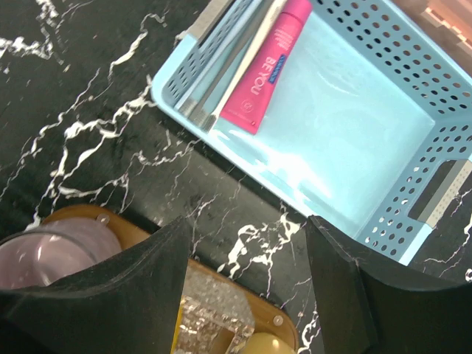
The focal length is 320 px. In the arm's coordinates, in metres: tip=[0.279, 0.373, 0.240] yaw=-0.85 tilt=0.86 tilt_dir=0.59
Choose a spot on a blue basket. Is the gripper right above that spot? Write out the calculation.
Blue basket: pixel (381, 112)
Where the gripper would land: (220, 192)
Offset right in the picture ≈ 0.197 m
Offset up in the picture ≈ 0.095 m
Picture right, in the arm's axes = (cos(yaw), sin(yaw)) = (cos(-0.85), sin(-0.85)) = (0.660, -0.751)
Picture up, in the arm's axes = (-sin(yaw), cos(yaw)) = (0.751, 0.660)
Move = offset right × picture right + offset up × picture up = 0.197 × (0.660, -0.751) + 0.095 × (0.751, 0.660) = (0.201, -0.085) m
New position = tip + move = (0.279, 0.373) + (0.201, -0.085) = (0.480, 0.288) m
Distance to move = √(0.201² + (-0.085)²) = 0.218 m
Lined up (within 0.02 m)? 0.218 ≥ 0.02, so no
